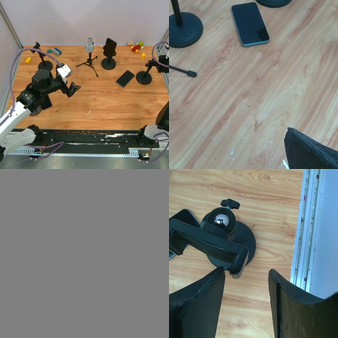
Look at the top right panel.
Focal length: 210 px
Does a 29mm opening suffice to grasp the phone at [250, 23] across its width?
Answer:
No
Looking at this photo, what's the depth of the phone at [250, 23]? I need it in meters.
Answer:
0.546m, roughly.
